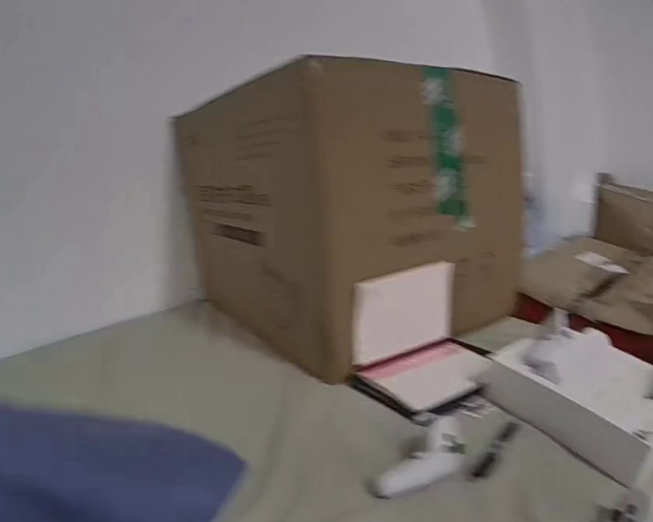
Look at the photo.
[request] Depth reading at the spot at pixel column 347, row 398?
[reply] 65 cm.
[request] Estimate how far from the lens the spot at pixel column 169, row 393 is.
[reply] 67 cm.
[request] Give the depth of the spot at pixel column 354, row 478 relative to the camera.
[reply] 47 cm.
